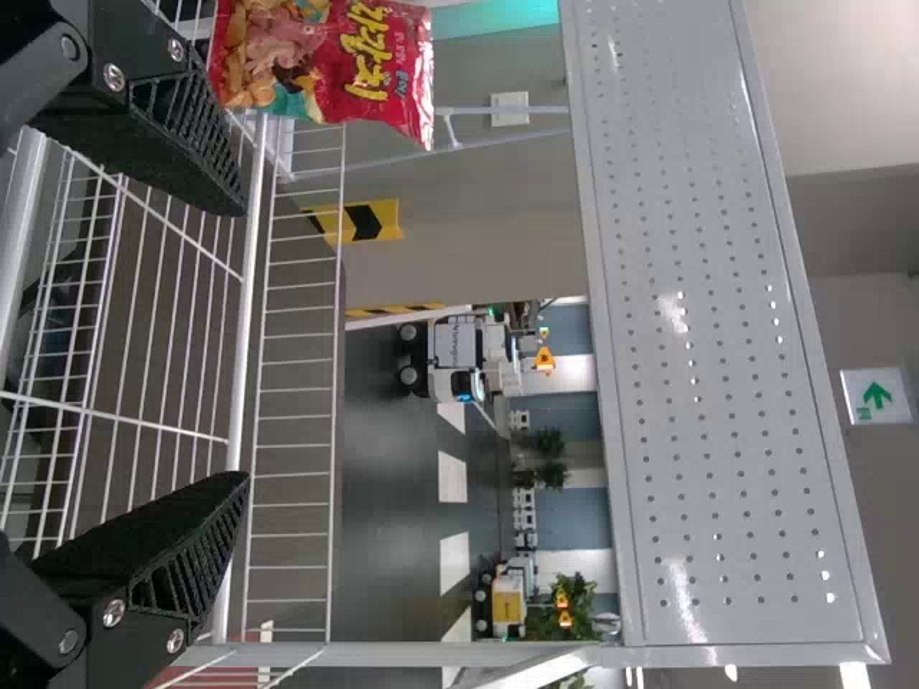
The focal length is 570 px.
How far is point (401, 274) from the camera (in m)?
2.142
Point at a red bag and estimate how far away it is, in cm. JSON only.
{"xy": [320, 61], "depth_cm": 55.6}
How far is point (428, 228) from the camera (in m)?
1.792
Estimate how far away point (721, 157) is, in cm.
54.9
